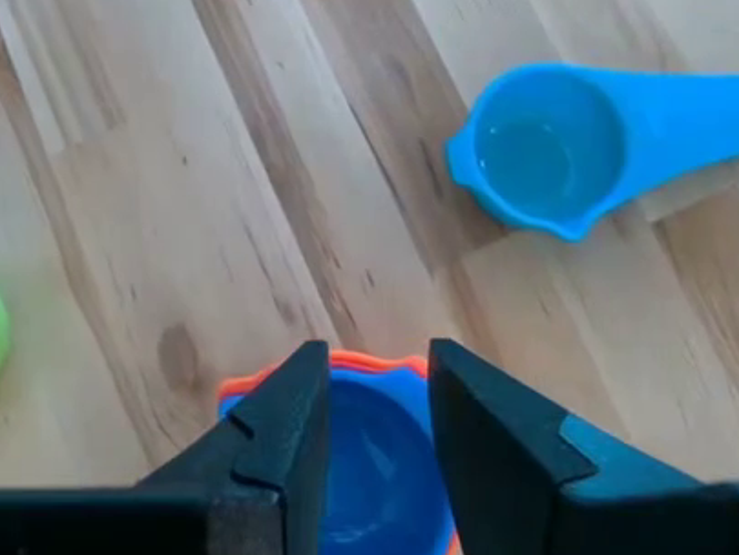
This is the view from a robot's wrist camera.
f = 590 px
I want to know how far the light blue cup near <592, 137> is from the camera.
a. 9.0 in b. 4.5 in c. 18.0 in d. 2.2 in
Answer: a
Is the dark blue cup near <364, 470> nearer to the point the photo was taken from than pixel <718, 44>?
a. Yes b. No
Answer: a
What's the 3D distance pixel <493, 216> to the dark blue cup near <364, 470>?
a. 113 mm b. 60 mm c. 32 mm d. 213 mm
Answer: a
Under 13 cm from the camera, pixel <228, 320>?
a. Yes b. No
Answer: b
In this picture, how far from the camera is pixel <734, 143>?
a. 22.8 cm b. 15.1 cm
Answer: a
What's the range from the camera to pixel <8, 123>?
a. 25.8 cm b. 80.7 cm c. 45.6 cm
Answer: a
